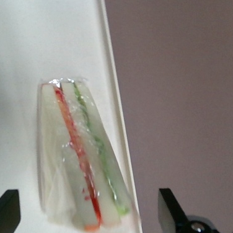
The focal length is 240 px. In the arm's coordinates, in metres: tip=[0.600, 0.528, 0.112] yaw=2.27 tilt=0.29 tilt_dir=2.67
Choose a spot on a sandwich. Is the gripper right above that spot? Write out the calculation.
Sandwich: pixel (82, 158)
Spot straight below the gripper: (76, 165)
Offset right in the image: about 0.006 m
Offset up in the image: about 0.007 m
Image right, in the arm's axes = (cos(yaw), sin(yaw)) = (cos(2.27), sin(2.27)) = (-0.644, 0.765)
Image up, in the arm's axes = (-sin(yaw), cos(yaw)) = (-0.765, -0.644)
Move = offset right * image right + offset up * image up = 0.006 * (-0.644, 0.765) + 0.007 * (-0.765, -0.644) = (-0.009, 0.000) m
Goal = tip + move = (0.600, 0.528) + (-0.009, 0.000) = (0.591, 0.528) m
Length of the move = sqrt((-0.009)^2 + 0.000^2) = 0.009 m
Lined up (within 0.02 m)? 0.009 < 0.02, so yes
